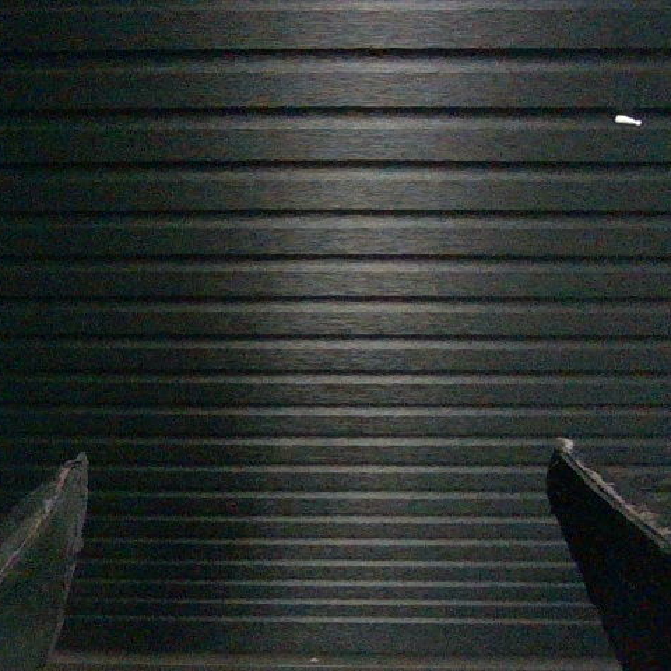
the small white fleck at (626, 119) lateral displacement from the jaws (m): 0.145 to the right
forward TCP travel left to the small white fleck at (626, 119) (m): 0.186
